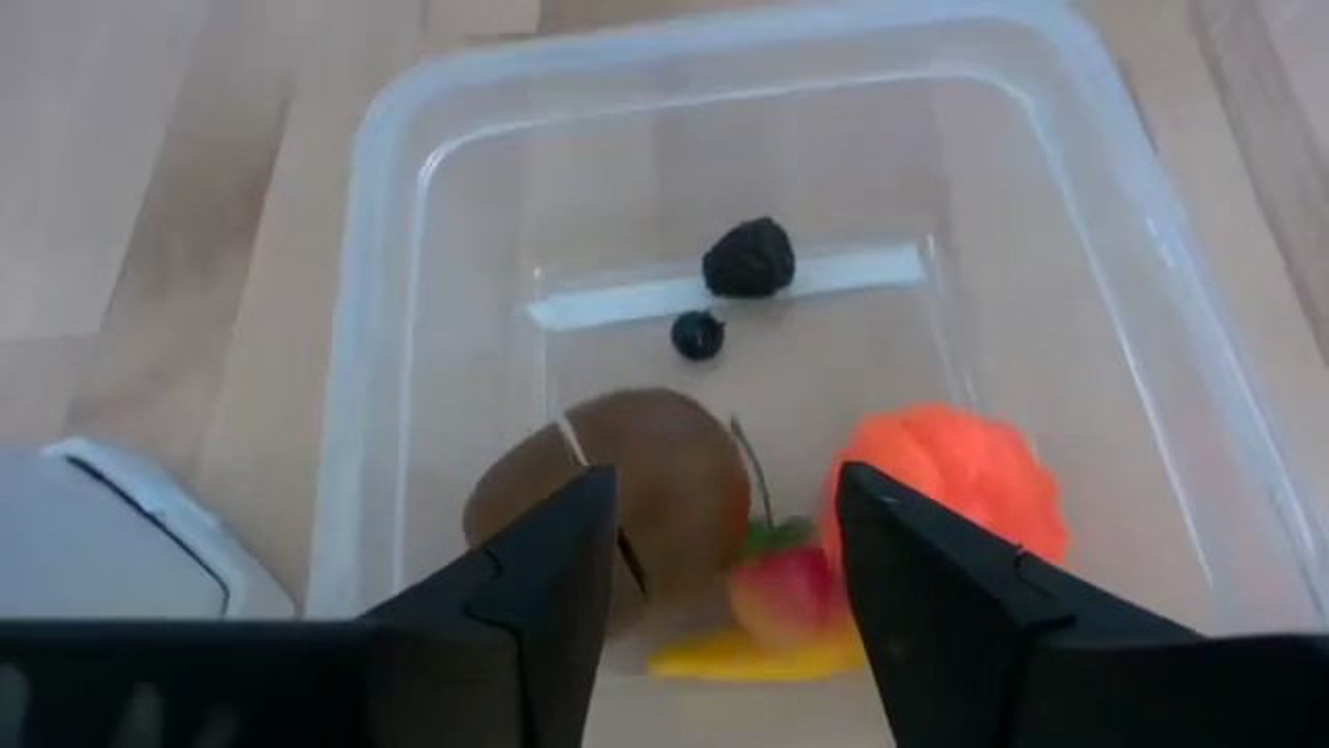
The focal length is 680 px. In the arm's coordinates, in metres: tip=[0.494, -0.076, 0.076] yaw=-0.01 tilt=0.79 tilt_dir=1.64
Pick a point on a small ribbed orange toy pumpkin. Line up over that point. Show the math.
Small ribbed orange toy pumpkin: pixel (958, 456)
Going straight down, the gripper lands at: (732, 546)
Offset right in the image ≈ 0.048 m
Offset up in the image ≈ 0.016 m
Image right, in the arm's axes = (cos(yaw), sin(yaw)) = (cos(-0.01), sin(-0.01)) = (1.000, -0.010)
Image up, in the arm's axes = (-sin(yaw), cos(yaw)) = (0.010, 1.000)
Move = offset right × image right + offset up × image up = 0.048 × (1.000, -0.010) + 0.016 × (0.010, 1.000) = (0.048, 0.016) m
Target = tip + move = (0.494, -0.076) + (0.048, 0.016) = (0.542, -0.060) m
Length of the move = √(0.048² + 0.016²) = 0.051 m
Lined up already (within 0.02 m)? 0.051 ≥ 0.02, so no
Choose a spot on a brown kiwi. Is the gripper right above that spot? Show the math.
Brown kiwi: pixel (648, 433)
Going straight down, the gripper lands at: (732, 546)
Offset right in the image ≈ -0.017 m
Offset up in the image ≈ 0.022 m
Image right, in the arm's axes = (cos(yaw), sin(yaw)) = (cos(-0.01), sin(-0.01)) = (1.000, -0.010)
Image up, in the arm's axes = (-sin(yaw), cos(yaw)) = (0.010, 1.000)
Move = offset right × image right + offset up × image up = -0.017 × (1.000, -0.010) + 0.022 × (0.010, 1.000) = (-0.017, 0.022) m
Target = tip + move = (0.494, -0.076) + (-0.017, 0.022) = (0.477, -0.054) m
Length of the move = √((-0.017)² + 0.022²) = 0.028 m
Lined up (within 0.02 m)? 0.028 ≥ 0.02, so no
